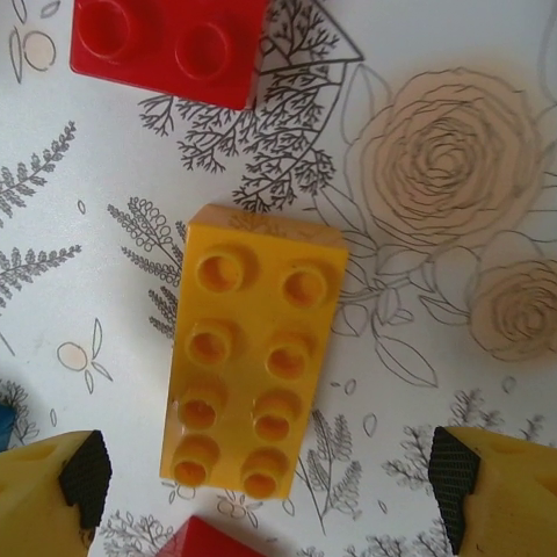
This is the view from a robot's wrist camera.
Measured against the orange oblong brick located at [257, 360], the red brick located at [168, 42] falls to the left in the image.
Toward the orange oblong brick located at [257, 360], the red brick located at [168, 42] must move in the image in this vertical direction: down.
